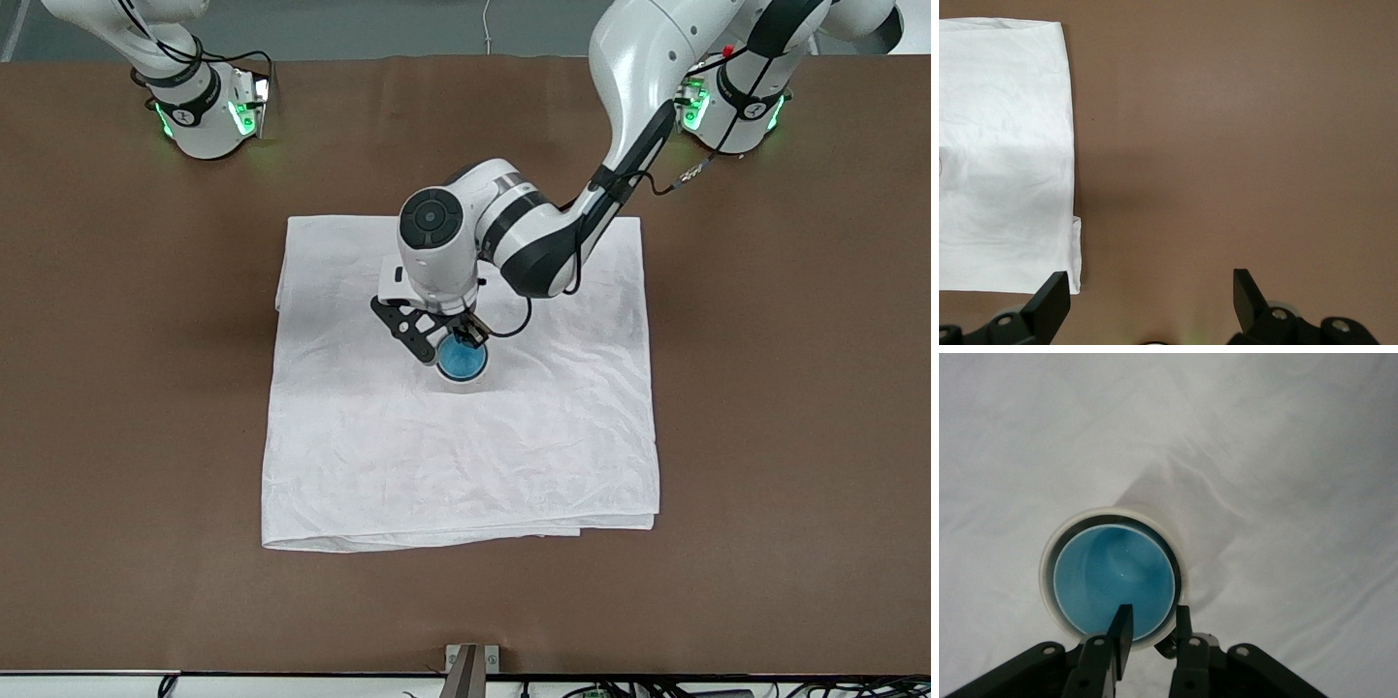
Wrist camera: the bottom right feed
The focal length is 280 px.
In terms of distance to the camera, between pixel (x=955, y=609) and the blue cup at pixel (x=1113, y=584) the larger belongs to pixel (x=955, y=609).
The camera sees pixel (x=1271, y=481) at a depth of 23.4 centimeters.
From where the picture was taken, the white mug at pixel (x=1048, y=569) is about 17.3 centimeters away.
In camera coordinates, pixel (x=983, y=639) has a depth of 27.5 centimeters.
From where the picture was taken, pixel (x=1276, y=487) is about 23.5 centimeters away.
